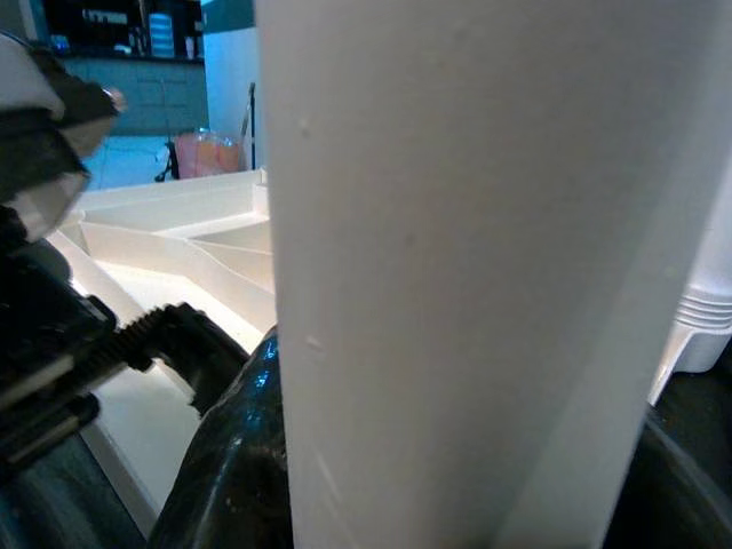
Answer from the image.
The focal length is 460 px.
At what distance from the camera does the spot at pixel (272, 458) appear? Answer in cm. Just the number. 6.1
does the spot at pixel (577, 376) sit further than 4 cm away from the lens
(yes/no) yes
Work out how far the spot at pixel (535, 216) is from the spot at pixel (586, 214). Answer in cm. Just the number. 0.5
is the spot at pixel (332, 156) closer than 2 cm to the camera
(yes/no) no
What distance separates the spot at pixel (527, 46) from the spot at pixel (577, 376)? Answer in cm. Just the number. 3.5
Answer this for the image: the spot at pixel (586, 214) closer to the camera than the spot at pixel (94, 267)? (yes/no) yes
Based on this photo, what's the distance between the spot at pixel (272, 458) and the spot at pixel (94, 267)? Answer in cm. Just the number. 34.4
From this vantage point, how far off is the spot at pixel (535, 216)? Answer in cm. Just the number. 4.4
